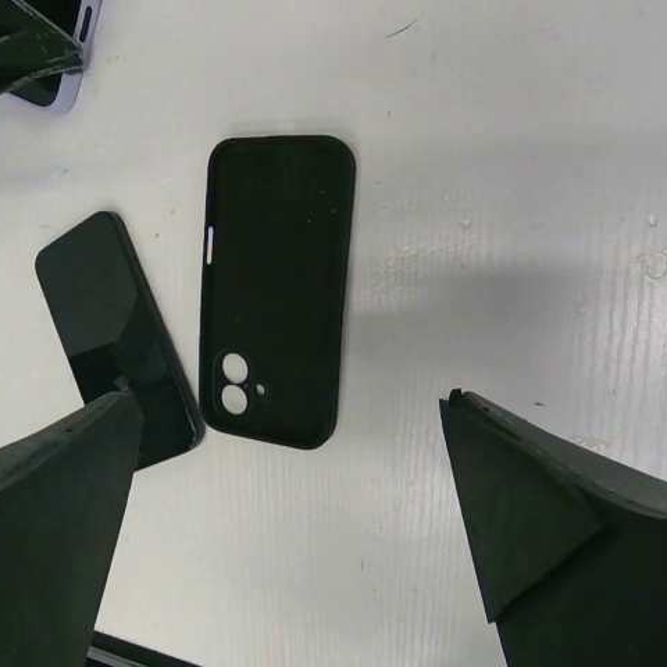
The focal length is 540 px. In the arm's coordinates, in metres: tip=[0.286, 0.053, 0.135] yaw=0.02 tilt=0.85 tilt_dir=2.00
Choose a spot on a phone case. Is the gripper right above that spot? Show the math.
Phone case: at (281, 191)
Spot straight below the gripper: (395, 348)
Error right in the picture ≈ -0.057 m
Error up in the picture ≈ 0.074 m
Picture right, in the arm's axes = (cos(yaw), sin(yaw)) = (cos(0.02), sin(0.02)) = (1.000, 0.020)
Picture up, in the arm's axes = (-sin(yaw), cos(yaw)) = (-0.020, 1.000)
Move = error right × picture right + error up × picture up = -0.057 × (1.000, 0.020) + 0.074 × (-0.020, 1.000) = (-0.058, 0.073) m
Target = tip + move = (0.286, 0.053) + (-0.058, 0.073) = (0.228, 0.126) m
Length of the move = √((-0.058)² + 0.073²) = 0.093 m
Lined up (within 0.02 m)? 0.093 ≥ 0.02, so no
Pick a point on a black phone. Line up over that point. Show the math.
Black phone: at (104, 311)
Spot straight below the gripper: (395, 348)
Error right in the picture ≈ -0.170 m
Error up in the picture ≈ 0.011 m
Picture right, in the arm's axes = (cos(yaw), sin(yaw)) = (cos(0.02), sin(0.02)) = (1.000, 0.020)
Picture up, in the arm's axes = (-sin(yaw), cos(yaw)) = (-0.020, 1.000)
Move = error right × picture right + error up × picture up = -0.170 × (1.000, 0.020) + 0.011 × (-0.020, 1.000) = (-0.170, 0.008) m
Target = tip + move = (0.286, 0.053) + (-0.170, 0.008) = (0.116, 0.061) m
Length of the move = √((-0.170)² + 0.008²) = 0.170 m
Lined up already (within 0.02 m)? 0.170 ≥ 0.02, so no
